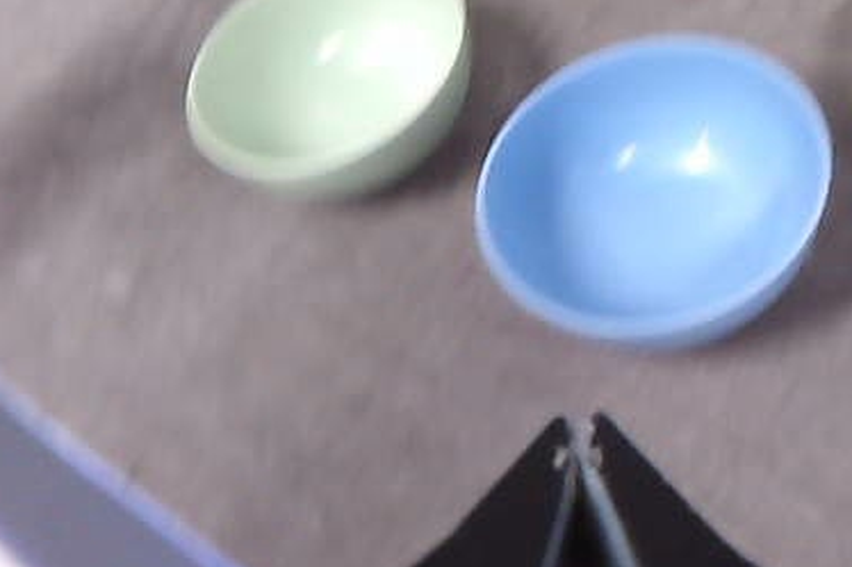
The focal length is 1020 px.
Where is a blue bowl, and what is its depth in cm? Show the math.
Location: (654, 185)
Edge pixels: (485, 160), (820, 216)
Size in pixels = √((820 − 485)² + (216 − 160)²) = 340 px
Real size ≈ 13.5 cm
Depth = focal length × real size ÷ size in pixels = 1020 × 13.5 ÷ 340 = 40.5 cm
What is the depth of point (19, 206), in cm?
55.1
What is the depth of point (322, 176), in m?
0.44
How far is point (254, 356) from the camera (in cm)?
46.0
